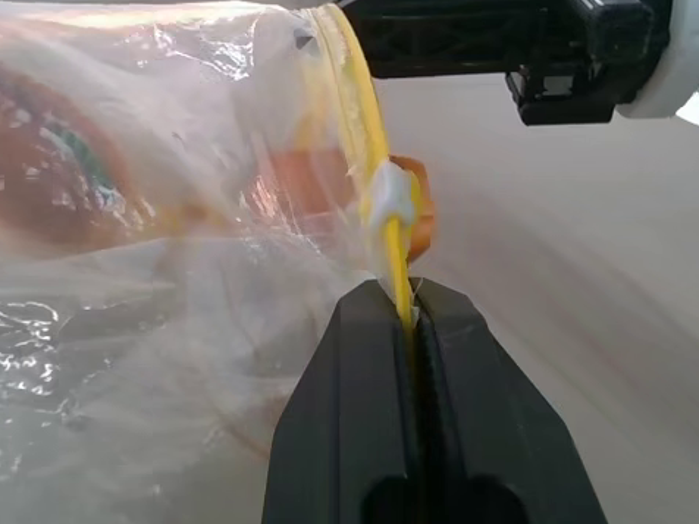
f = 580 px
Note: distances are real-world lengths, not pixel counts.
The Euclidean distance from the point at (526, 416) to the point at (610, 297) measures 8 inches.
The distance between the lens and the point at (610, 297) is 10 inches.
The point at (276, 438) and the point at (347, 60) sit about 4 inches from each other.
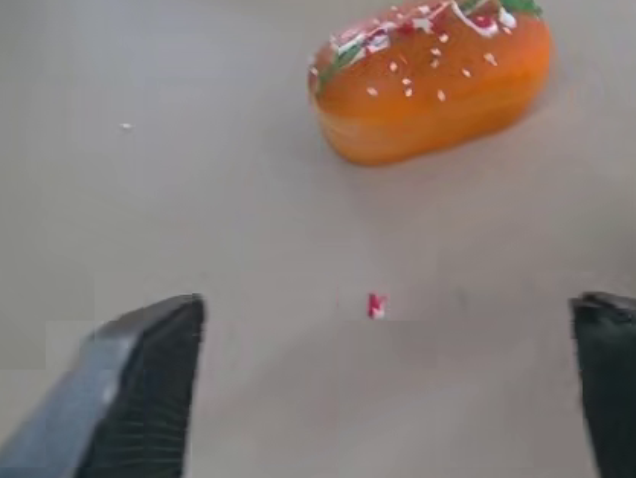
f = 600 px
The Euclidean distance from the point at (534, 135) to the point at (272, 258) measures 4 inches.
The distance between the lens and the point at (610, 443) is 3 inches.
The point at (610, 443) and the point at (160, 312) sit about 3 inches from each other.
